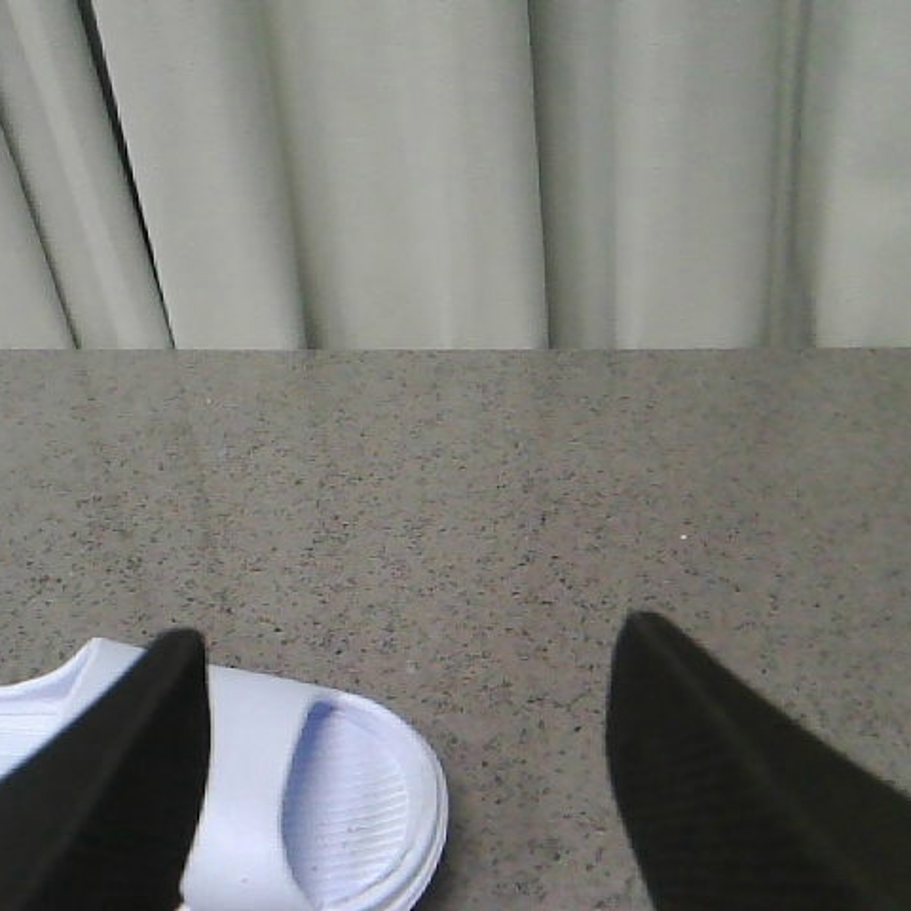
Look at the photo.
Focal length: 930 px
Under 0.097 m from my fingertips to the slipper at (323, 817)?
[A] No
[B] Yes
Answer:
A
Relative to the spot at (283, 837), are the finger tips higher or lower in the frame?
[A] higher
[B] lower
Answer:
A
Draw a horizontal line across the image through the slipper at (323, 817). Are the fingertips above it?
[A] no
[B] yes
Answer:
B
